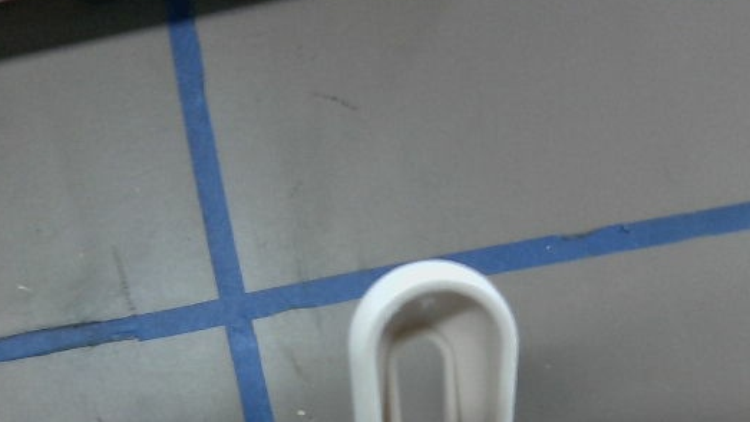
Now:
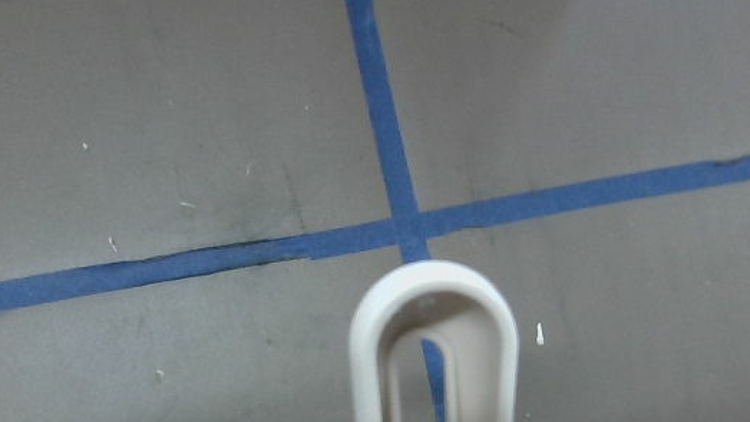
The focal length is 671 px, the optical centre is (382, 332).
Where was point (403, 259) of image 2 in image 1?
[230, 340]
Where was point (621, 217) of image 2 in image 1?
hidden
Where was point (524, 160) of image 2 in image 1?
[354, 238]
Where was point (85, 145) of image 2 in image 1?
out of view
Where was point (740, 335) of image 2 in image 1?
[579, 420]
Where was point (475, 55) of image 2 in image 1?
[308, 129]
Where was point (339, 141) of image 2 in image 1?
[169, 222]
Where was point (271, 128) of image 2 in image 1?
[104, 211]
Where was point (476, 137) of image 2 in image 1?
[306, 215]
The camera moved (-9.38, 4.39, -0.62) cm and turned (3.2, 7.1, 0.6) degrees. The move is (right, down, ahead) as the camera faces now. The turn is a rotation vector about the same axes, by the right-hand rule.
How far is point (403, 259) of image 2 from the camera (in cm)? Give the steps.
In image 1: (230, 340)
Lens distortion: small
Corrected for the turn = (230, 340) rotated by (-3.2, -7.1, -0.6) degrees = (139, 381)
Disparity in x = 139 - 403 = -264 px
Pixels from centre = 139 - 382 = -243 px
Depth = (focal length * move right - pixels from centre * move ahead) / disparity = (671 * (-9.38) - (-243) * (-0.62)) / (-264) = (-6293.98 - 150.66) / (-264) = -6444.64 / (-264) = 24.4 cm
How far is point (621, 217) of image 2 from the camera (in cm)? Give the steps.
In image 1: hidden, so can't triangulate
Estimated depth ~ 25.2 cm
